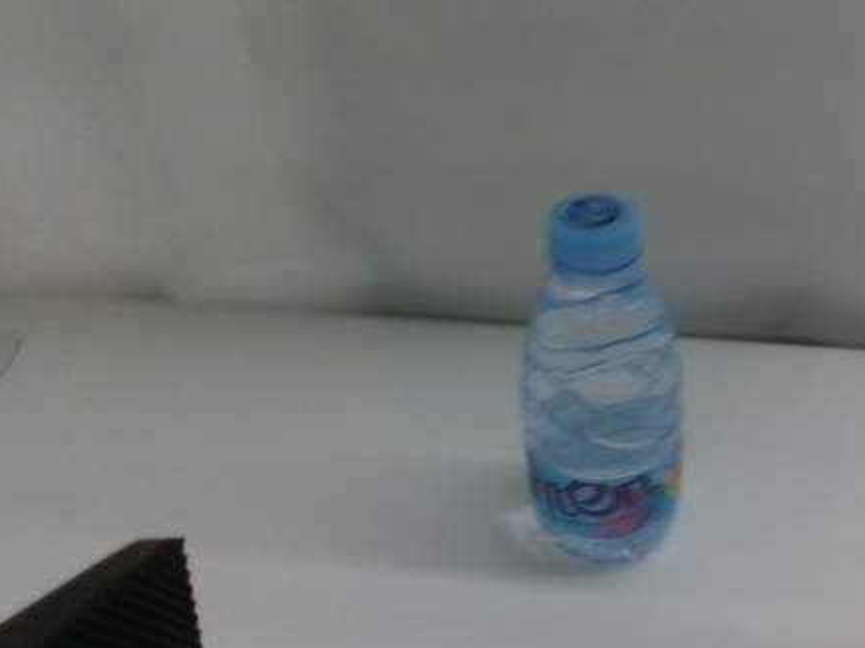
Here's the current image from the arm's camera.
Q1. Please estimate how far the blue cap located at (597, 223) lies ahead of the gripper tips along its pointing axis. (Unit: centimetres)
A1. 19.1

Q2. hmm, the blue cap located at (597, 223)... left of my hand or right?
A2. right

